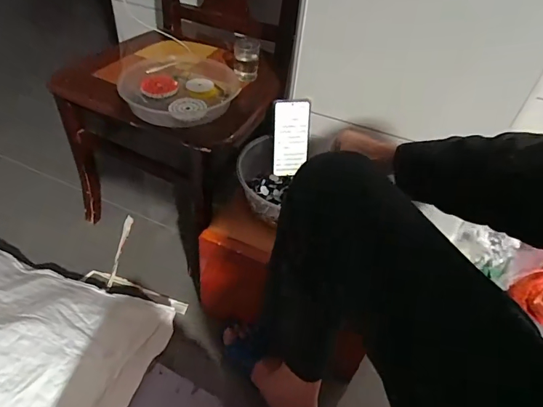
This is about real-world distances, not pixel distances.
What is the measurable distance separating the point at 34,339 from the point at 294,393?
479 millimetres

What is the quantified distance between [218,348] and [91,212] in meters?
0.499

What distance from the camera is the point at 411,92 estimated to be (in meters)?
0.779

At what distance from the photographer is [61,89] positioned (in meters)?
0.797

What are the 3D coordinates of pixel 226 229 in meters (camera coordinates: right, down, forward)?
(-0.088, 0.049, 0.786)

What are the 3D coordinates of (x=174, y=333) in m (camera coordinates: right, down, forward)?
(-0.200, 0.268, 0.834)

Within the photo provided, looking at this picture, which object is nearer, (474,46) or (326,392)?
(474,46)

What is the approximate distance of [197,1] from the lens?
100.8 centimetres

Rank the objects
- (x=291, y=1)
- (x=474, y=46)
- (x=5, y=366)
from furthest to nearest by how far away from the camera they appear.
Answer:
(x=291, y=1)
(x=474, y=46)
(x=5, y=366)

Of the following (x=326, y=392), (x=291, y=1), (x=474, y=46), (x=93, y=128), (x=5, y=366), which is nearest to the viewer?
(x=5, y=366)

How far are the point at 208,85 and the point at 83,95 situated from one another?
0.252m

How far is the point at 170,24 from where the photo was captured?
1023mm

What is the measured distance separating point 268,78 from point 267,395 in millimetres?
650

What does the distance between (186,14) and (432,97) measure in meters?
0.640

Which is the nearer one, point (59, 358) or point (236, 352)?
point (59, 358)

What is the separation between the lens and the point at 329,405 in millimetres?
794

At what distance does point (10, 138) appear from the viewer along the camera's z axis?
4.578ft

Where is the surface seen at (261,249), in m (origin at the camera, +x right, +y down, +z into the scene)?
(-0.020, 0.085, 0.760)

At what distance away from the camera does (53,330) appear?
2.306ft

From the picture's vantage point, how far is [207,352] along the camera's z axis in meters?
0.832

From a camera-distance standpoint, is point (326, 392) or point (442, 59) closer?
point (442, 59)

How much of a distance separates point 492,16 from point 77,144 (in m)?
0.851

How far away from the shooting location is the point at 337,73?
0.743 m
